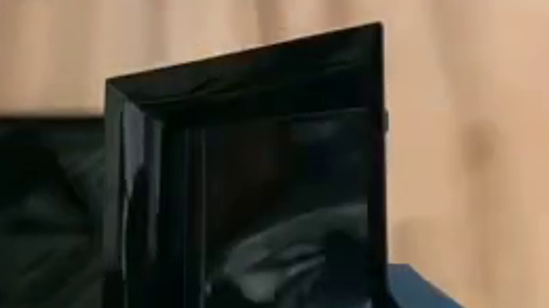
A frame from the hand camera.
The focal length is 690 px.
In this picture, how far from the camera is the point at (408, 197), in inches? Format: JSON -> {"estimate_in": 15.8}
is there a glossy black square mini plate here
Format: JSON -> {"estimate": true}
